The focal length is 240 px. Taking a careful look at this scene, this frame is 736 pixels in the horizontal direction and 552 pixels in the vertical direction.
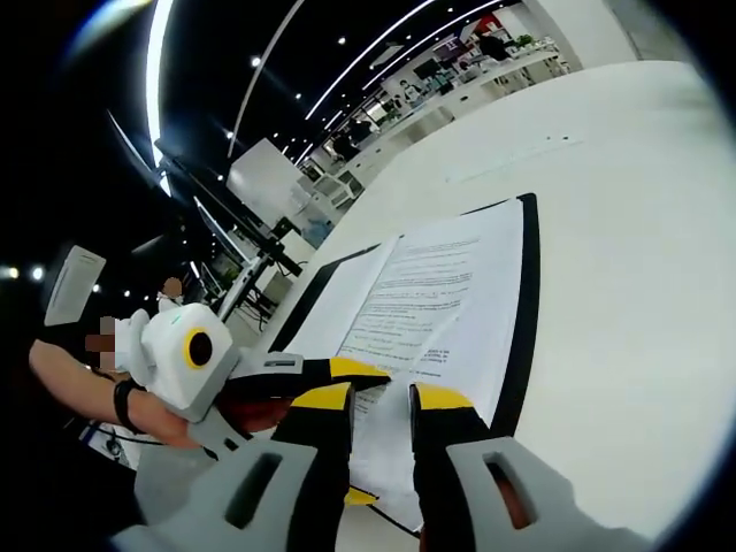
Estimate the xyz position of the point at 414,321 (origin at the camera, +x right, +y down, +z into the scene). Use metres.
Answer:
(0.035, 0.038, 0.221)

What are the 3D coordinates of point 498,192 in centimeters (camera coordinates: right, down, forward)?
(15.7, -11.4, 27.2)

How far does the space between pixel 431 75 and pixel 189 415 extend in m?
6.048

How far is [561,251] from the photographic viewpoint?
15.5 cm

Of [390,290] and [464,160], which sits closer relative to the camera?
[390,290]

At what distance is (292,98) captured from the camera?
3533 millimetres

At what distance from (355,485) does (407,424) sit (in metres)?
0.065

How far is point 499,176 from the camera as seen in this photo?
0.294m

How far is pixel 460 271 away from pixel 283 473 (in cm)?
21.2

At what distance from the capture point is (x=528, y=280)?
0.542 feet

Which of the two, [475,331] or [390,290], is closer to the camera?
[475,331]

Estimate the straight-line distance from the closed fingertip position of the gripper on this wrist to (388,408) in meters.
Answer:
0.057

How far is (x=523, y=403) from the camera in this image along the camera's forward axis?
112 mm

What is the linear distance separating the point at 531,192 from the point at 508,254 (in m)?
0.105

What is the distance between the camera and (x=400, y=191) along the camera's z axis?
0.565m

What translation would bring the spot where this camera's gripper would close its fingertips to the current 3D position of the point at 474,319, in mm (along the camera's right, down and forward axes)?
(70, -32, 49)

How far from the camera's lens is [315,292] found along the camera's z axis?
1.617 feet

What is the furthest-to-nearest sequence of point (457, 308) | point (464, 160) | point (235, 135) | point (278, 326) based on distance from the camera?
point (235, 135)
point (278, 326)
point (464, 160)
point (457, 308)

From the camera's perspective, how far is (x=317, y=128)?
4.670m

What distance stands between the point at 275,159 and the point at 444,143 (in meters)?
4.610

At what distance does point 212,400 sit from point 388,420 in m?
0.129

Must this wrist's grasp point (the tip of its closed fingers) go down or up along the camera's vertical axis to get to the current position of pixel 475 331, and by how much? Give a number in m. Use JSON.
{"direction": "up", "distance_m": 0.024}

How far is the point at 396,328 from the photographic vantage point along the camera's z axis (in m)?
0.231

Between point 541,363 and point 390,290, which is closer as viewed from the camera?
point 541,363

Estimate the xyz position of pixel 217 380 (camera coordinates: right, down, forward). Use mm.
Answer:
(-112, 70, 133)

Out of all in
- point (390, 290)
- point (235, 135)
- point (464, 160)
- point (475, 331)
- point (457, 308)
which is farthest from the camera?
point (235, 135)

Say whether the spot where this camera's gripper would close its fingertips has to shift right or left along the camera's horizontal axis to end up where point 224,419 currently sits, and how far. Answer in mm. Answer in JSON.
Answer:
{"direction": "left", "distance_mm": 111}
